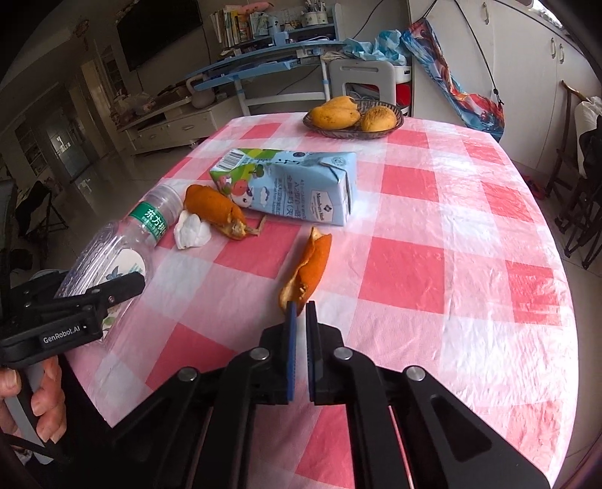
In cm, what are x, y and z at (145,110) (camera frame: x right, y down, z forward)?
(-143.3, -129.9, 146.1)

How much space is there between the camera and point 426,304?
0.415 ft

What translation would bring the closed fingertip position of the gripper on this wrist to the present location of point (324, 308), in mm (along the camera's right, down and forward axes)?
(13, -2, 9)

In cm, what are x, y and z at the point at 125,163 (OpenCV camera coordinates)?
(-206.2, -104.2, 198.6)

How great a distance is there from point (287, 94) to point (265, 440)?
4.898 ft

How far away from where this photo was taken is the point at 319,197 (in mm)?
159

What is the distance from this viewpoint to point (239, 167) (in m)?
0.19

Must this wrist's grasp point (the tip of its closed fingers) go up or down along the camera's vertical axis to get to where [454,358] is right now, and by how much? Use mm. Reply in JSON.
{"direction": "down", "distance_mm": 24}

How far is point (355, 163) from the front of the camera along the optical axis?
166mm

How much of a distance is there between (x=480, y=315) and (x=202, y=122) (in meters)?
1.67

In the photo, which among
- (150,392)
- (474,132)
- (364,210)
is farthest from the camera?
(474,132)

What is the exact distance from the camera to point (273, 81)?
119.2cm

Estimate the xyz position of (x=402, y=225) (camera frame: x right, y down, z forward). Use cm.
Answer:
(8.1, -2.2, 17.2)

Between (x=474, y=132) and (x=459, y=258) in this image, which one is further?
(x=474, y=132)

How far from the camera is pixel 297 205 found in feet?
0.57

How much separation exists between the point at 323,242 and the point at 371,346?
0.07 metres

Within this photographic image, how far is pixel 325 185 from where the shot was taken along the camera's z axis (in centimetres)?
15.1

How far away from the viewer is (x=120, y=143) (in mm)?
2534

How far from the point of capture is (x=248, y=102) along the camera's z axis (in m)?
1.26

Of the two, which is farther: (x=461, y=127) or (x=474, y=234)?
(x=461, y=127)

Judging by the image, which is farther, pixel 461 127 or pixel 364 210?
pixel 461 127

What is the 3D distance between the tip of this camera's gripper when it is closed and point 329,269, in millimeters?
41

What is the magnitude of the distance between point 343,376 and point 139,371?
0.15 meters

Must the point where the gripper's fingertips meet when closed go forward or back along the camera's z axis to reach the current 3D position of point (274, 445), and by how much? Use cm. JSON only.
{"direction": "back", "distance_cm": 4.1}

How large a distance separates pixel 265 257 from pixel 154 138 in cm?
216.6

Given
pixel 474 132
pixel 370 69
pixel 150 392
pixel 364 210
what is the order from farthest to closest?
pixel 370 69 → pixel 474 132 → pixel 364 210 → pixel 150 392

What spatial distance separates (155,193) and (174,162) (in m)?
1.69
